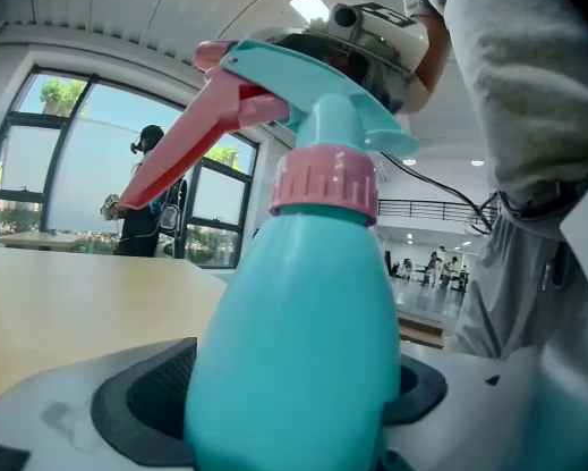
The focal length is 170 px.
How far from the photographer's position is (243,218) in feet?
8.147

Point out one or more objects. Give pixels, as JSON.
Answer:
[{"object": "teal spray bottle", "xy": [301, 352]}]

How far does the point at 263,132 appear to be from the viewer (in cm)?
224.4

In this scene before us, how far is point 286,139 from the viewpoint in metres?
2.536

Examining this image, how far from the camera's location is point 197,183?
1888mm

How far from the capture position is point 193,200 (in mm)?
1878

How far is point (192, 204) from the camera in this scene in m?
1.877

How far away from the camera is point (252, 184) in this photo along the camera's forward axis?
2.492 metres
